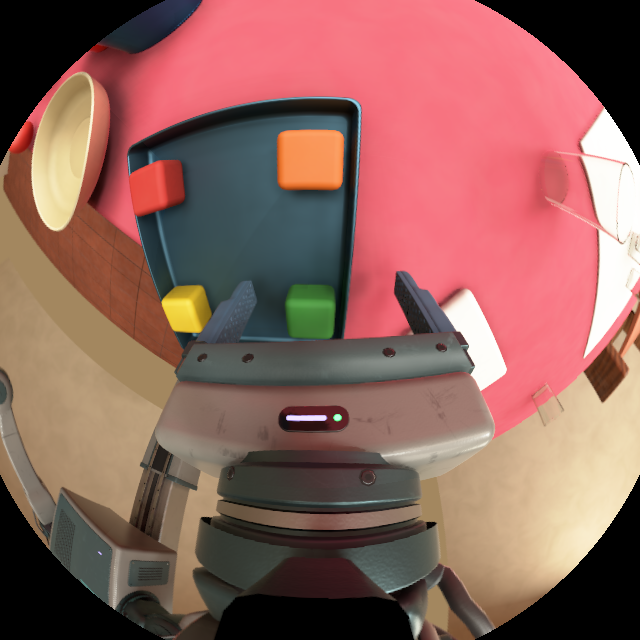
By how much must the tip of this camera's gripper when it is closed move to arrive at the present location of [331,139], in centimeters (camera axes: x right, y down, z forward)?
(0.4, -7.6, -7.1)

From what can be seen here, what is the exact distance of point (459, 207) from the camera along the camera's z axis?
0.138m

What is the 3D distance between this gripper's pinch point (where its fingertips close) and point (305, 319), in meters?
0.031

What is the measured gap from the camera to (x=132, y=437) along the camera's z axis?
5.350 feet

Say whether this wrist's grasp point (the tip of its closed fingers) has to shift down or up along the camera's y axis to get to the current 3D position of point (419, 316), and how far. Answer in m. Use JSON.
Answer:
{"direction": "down", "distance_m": 0.024}

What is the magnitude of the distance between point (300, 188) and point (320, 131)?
0.038 meters

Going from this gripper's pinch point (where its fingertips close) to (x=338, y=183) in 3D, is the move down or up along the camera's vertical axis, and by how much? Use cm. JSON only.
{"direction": "up", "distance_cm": 5.4}

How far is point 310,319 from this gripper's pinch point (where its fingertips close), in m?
0.029

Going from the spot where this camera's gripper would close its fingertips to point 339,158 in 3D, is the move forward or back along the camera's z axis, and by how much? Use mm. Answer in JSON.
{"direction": "back", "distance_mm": 63}

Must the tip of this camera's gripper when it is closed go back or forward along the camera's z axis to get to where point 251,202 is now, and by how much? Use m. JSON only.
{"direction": "back", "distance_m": 0.018}

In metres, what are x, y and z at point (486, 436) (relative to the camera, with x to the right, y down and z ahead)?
(0.047, 0.033, 0.041)

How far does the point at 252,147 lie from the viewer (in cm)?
11.6

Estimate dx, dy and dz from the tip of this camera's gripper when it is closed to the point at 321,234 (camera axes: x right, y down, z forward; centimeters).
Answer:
(-0.2, -4.1, -0.2)

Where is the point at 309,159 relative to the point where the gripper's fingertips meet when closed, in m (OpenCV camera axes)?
(-0.009, -0.066, -0.063)

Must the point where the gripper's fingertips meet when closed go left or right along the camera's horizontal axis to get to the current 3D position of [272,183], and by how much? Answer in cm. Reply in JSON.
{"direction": "left", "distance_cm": 3.8}

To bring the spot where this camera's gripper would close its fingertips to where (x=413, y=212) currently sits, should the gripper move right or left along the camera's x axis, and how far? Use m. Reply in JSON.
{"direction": "right", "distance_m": 0.073}

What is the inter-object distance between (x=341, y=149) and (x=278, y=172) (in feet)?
0.130

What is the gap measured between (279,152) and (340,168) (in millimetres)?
37

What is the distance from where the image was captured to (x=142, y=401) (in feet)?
6.618

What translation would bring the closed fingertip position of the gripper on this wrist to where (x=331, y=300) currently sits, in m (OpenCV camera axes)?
(0.006, 0.011, 0.002)
